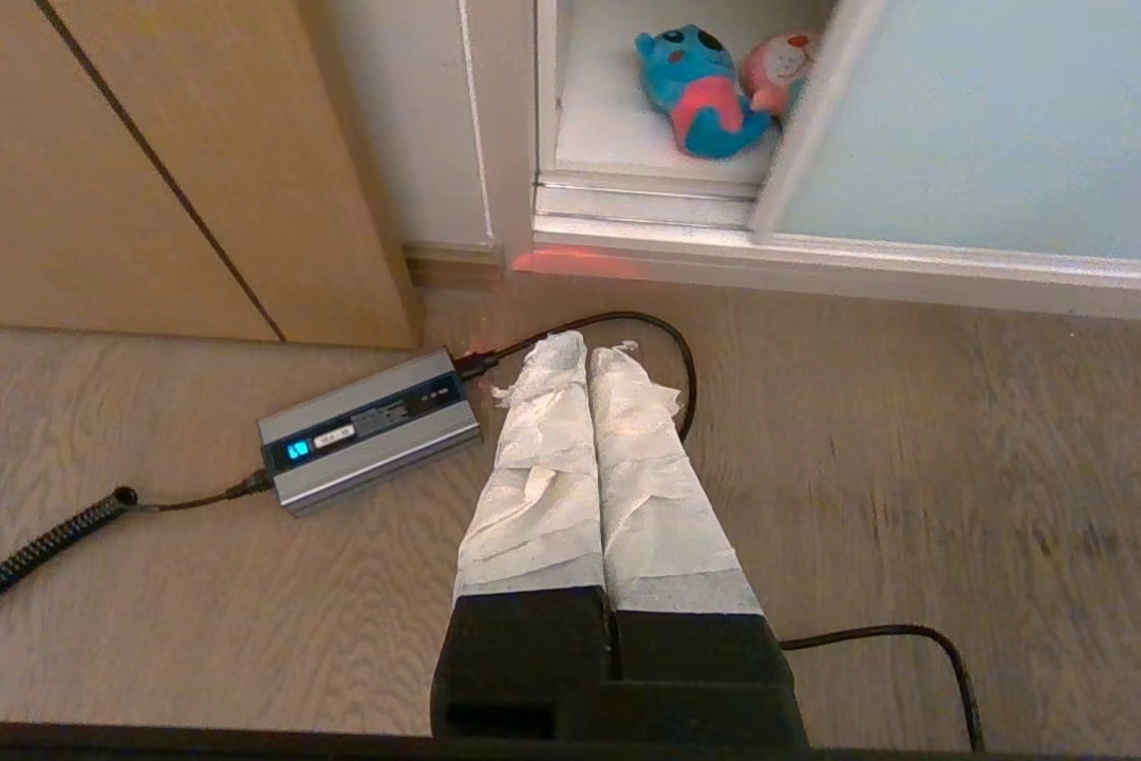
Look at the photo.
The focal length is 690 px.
### Hit the pink toy from its left side, as seen in the image: would it move toward the picture's middle?
no

### After a vertical flip of this frame, where would the pink toy appear: left or right?
right

### If the two vertical halves of the frame changed places, would the grey power box at (x=370, y=429) be found to the right of the centre line?
yes

